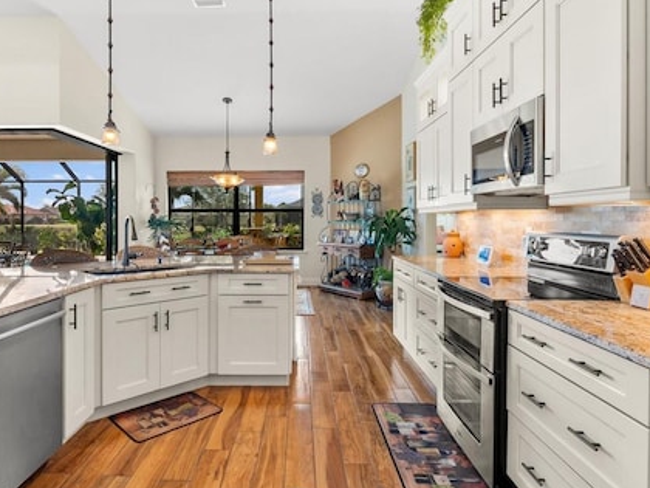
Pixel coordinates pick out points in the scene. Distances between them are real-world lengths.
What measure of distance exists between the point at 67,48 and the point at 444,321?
445cm

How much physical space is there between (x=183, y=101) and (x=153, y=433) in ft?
16.3

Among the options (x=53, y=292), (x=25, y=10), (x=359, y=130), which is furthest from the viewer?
(x=359, y=130)

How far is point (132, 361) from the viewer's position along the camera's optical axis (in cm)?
278

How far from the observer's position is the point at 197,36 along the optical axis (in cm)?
462

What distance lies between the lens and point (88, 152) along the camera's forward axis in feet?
21.1

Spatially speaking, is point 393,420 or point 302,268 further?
point 302,268

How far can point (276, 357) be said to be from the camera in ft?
10.7

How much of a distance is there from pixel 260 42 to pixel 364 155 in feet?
9.45

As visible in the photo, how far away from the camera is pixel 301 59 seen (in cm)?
519

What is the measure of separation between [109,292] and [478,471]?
7.54ft

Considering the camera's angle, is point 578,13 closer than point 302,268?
Yes

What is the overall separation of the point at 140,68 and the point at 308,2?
253cm

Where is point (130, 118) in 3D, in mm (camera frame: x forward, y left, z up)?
(6420, 3025, 1952)

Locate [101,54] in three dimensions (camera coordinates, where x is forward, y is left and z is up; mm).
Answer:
(4758, 2616, 2206)

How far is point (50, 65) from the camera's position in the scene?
4026mm

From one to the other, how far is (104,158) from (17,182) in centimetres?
307

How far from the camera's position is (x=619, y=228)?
7.10 ft

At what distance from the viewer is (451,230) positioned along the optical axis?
4.35 meters

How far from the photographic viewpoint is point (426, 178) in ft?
13.1

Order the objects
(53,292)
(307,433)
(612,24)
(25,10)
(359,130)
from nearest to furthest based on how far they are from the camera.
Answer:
(612,24) < (53,292) < (307,433) < (25,10) < (359,130)

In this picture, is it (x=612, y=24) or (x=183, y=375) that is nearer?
(x=612, y=24)

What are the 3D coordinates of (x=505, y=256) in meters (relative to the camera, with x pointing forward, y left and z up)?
(3.29, -1.32, -0.08)
